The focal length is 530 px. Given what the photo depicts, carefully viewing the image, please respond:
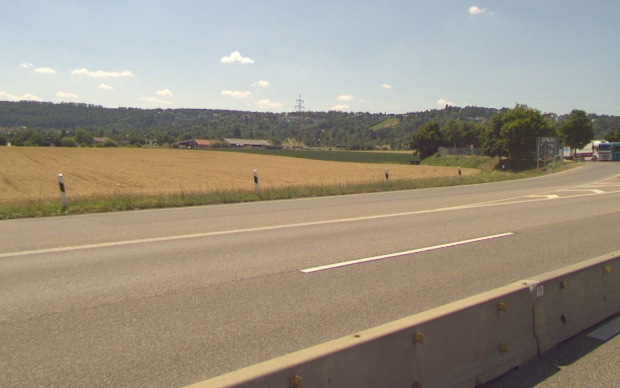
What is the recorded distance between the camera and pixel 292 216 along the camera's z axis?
532 inches

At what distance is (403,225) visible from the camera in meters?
12.1

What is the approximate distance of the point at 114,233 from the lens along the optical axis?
10.1 meters

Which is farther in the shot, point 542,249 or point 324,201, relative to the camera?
point 324,201

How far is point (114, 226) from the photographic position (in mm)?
11079

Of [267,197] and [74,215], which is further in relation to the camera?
[267,197]

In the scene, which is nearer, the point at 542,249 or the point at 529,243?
the point at 542,249

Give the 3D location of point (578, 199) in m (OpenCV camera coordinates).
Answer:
(9.70, 0.17, 19.73)

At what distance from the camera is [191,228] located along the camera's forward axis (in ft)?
36.2

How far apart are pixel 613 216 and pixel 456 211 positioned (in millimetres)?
3855

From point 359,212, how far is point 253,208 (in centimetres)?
311

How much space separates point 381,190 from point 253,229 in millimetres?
13865

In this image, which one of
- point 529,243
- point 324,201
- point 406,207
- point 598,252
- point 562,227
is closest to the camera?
point 598,252

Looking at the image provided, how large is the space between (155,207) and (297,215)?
4521mm

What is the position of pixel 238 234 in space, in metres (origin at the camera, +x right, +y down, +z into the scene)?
(-1.42, 0.77, 10.43)

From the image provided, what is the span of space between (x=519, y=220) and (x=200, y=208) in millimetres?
8556

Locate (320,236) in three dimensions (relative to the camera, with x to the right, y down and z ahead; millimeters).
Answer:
(189, 772, 10191)

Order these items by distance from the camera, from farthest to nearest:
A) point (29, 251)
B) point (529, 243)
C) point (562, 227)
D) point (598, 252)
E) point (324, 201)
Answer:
1. point (324, 201)
2. point (562, 227)
3. point (529, 243)
4. point (598, 252)
5. point (29, 251)

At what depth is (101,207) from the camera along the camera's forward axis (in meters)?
14.7

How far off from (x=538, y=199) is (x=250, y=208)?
442 inches

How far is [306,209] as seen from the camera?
1516cm

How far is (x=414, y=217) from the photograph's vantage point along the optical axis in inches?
536

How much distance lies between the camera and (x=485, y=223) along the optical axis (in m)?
12.6
